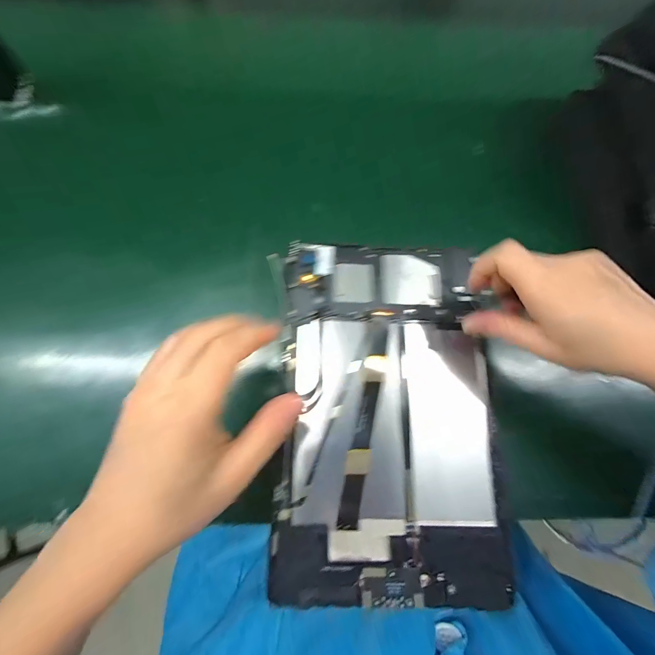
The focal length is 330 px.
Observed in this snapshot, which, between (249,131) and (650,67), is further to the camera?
(249,131)

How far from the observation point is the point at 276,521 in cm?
20.7

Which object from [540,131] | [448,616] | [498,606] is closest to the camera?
[498,606]

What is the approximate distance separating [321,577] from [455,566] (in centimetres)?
8.3

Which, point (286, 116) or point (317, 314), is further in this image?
point (286, 116)

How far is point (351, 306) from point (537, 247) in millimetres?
377

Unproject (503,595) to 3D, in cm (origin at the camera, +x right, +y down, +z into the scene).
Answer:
(10.7, 16.2, 19.8)

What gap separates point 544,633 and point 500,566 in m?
0.043

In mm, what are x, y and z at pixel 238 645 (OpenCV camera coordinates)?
(-51, 181, 186)

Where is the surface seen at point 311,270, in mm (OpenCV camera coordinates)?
(-12, -43, 250)

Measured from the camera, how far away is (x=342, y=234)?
0.535m

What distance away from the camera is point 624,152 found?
0.886 feet

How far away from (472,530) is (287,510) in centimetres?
11.9

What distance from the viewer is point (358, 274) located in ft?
0.827

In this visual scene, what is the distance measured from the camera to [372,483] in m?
0.215

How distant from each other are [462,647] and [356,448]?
127 mm

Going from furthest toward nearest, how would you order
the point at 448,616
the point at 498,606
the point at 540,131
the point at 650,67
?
the point at 540,131, the point at 650,67, the point at 448,616, the point at 498,606

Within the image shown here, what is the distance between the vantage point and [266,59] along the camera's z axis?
0.424 metres

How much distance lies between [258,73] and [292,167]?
0.385 ft

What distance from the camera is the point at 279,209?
501mm

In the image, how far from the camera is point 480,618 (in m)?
0.214

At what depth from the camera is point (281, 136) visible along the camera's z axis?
46.1cm

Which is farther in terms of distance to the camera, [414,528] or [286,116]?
[286,116]
